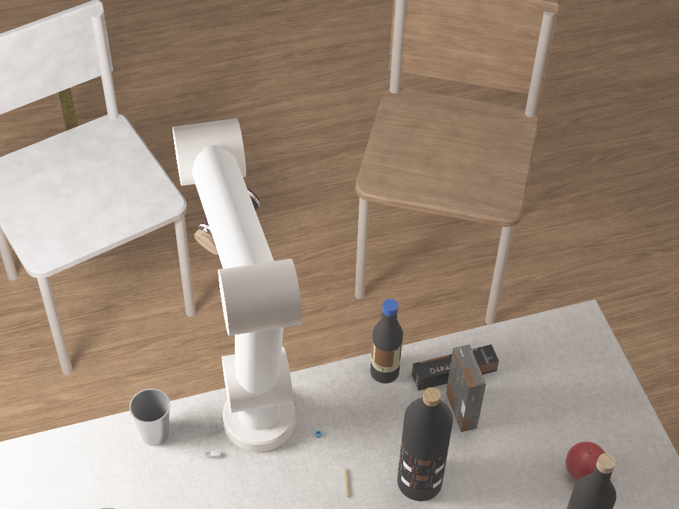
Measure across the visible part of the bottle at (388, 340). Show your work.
True size ≈ 5.9 cm
Edges: (372, 339), (401, 342)
Size in the image = √((401 - 372)² + (342 - 339)²) = 29 px
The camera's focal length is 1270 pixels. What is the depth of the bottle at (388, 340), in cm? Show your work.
Depth = focal length × true size / size in the image = 1270 × 5.9 / 29 = 258.4 cm
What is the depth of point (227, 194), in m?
2.17
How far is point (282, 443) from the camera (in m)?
2.50
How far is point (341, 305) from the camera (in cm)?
362.5
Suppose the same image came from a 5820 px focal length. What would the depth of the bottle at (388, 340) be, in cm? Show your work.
Depth = focal length × true size / size in the image = 5820 × 5.9 / 29 = 1184.1 cm
